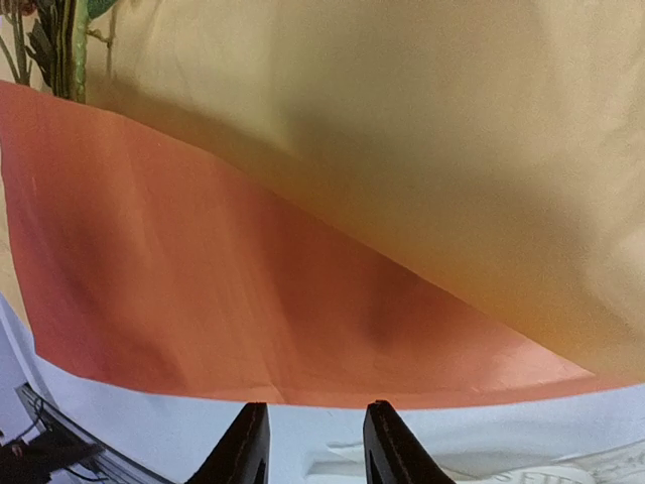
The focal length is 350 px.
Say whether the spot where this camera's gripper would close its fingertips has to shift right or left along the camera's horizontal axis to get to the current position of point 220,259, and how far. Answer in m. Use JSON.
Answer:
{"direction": "left", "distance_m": 0.042}

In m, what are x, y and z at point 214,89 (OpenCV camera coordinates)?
(-0.040, -0.061, 0.125)

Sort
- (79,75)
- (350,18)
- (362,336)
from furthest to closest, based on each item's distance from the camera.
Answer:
1. (79,75)
2. (362,336)
3. (350,18)

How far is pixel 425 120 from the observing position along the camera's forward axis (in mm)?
97

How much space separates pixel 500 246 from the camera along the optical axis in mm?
98

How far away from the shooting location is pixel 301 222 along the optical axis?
4.78 inches

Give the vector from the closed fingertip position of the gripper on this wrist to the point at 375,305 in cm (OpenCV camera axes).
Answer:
(1.9, -2.9, 2.5)

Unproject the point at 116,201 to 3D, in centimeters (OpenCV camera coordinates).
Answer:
(-10.1, -2.1, 15.6)

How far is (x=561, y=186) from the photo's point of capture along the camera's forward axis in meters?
0.09

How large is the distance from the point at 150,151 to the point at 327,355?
0.381ft

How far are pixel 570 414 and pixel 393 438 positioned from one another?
90 mm

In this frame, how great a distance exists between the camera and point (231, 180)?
0.420 feet

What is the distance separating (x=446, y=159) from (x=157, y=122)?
0.12 m

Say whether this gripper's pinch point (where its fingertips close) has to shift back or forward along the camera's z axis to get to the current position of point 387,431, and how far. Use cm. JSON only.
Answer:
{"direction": "back", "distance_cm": 1.9}

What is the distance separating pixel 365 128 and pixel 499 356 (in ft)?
0.30

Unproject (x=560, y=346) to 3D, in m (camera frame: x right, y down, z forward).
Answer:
(0.085, 0.036, 0.096)

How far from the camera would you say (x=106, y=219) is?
6.41 inches

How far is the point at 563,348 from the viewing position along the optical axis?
96 mm

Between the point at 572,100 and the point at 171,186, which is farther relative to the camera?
the point at 171,186

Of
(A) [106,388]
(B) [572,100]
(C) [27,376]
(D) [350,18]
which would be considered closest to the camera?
(B) [572,100]

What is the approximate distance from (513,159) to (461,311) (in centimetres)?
5.2

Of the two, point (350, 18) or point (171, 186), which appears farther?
point (171, 186)

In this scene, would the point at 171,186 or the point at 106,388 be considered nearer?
the point at 171,186

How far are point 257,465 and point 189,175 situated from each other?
110mm

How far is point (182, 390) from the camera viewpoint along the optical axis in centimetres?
19.0

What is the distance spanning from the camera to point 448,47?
8.7cm

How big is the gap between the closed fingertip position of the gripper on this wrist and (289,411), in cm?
7.5
